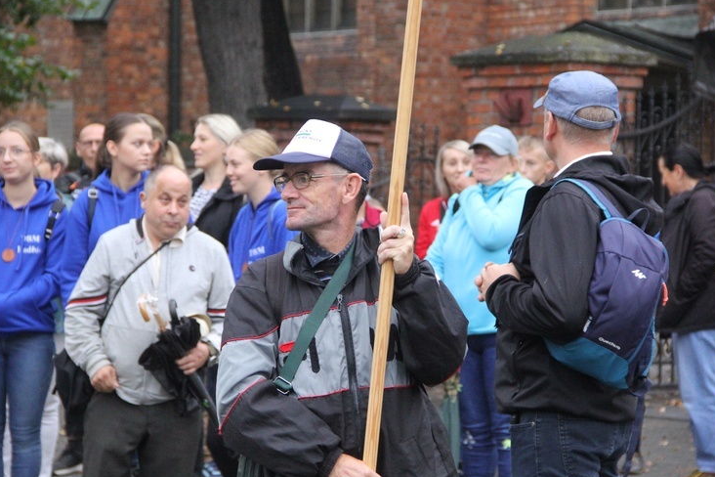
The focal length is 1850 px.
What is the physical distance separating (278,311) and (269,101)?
14273mm

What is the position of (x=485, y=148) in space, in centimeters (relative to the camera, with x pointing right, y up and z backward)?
(71, 50, -1019)

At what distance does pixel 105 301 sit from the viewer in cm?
852

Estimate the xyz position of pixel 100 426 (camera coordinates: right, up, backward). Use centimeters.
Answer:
(-117, -85, -841)

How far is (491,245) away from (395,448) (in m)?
4.50

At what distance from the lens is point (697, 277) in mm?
11472

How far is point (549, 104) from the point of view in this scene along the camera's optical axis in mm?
6413

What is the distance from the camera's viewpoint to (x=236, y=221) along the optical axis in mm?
10471

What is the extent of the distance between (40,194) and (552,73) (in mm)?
6939

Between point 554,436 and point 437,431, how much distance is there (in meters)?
0.61

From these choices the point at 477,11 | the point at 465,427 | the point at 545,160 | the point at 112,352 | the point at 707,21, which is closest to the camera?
the point at 112,352

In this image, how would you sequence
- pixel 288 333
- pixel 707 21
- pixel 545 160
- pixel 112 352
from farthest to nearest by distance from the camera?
pixel 707 21, pixel 545 160, pixel 112 352, pixel 288 333

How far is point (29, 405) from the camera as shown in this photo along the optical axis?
937 centimetres

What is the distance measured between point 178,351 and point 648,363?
267cm

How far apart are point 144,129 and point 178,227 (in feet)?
5.48

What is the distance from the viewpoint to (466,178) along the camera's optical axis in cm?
1187

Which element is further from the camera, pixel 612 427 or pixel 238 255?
pixel 238 255

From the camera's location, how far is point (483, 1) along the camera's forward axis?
26.6m

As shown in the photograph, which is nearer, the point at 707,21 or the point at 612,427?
the point at 612,427

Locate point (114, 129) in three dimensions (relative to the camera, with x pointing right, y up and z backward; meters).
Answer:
(-1.33, 0.60, -10.17)

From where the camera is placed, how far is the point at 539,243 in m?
6.08

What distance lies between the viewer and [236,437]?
5.26 metres
